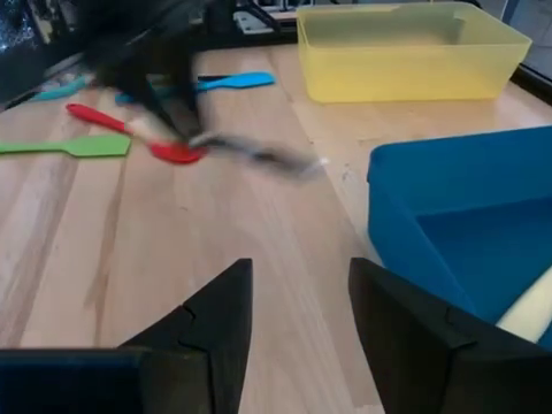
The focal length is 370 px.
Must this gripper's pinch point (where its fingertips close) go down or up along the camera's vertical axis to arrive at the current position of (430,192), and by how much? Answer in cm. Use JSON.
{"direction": "up", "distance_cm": 3.1}

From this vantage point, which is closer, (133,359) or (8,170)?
(133,359)

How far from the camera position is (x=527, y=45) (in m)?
0.422

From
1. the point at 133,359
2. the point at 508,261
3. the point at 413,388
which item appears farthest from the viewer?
the point at 508,261

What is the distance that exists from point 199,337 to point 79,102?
1.618ft

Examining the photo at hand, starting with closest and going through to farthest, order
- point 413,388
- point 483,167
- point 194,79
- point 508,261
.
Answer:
point 413,388 < point 194,79 < point 508,261 < point 483,167

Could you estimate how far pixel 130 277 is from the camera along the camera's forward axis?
0.856 ft

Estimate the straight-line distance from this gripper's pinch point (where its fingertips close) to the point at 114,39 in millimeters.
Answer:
166

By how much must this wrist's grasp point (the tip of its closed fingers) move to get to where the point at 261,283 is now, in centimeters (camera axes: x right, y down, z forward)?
(-1.7, 3.3, 14.8)

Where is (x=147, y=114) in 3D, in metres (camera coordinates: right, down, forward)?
(-0.082, -0.059, 0.235)

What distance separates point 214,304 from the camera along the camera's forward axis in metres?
0.074

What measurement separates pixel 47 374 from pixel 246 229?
0.862 ft

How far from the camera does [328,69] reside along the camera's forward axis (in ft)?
1.412

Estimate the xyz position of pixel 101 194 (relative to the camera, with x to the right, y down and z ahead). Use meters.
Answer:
(-0.156, -0.011, 0.329)

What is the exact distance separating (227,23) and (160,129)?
1.400 feet

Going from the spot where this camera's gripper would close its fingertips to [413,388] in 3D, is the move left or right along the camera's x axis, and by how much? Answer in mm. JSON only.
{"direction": "right", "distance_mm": 19}

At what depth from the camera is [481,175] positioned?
30.6 cm

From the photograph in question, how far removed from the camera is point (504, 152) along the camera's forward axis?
299 millimetres

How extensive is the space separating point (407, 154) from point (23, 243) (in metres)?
0.301

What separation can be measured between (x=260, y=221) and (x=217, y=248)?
0.143ft

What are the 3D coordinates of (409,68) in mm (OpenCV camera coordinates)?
(153, -159, 433)

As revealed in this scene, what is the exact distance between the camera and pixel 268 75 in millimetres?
513

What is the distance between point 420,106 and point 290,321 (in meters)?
0.334

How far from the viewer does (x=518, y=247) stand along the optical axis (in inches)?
11.08

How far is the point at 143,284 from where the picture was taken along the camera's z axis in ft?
0.839

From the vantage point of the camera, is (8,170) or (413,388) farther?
(8,170)

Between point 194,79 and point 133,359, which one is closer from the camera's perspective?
point 133,359
